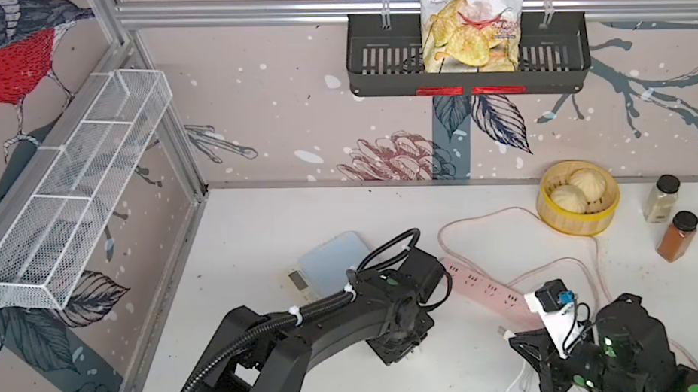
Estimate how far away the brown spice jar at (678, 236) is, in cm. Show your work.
Opposite edges: (665, 261), (692, 211)
Actual span ≈ 11.4 cm
Span in the image = √((692 − 665)² + (261 − 211)²) = 57 px
Focal length ≈ 550 px
Distance = focal length × actual span ÷ span in the image = 550 × 11.4 ÷ 57 = 110.0 cm
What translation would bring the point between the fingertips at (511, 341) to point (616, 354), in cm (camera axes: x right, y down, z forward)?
8.9, -2.1, -17.6
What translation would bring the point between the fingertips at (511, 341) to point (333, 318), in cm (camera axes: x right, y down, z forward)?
-21.9, -6.3, -18.8
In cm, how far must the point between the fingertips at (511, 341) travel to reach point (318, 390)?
35.4
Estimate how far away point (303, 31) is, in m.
1.011
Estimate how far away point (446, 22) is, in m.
0.875
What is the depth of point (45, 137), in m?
0.799
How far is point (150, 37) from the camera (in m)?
1.005
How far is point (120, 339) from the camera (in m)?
0.989
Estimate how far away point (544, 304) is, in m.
0.673
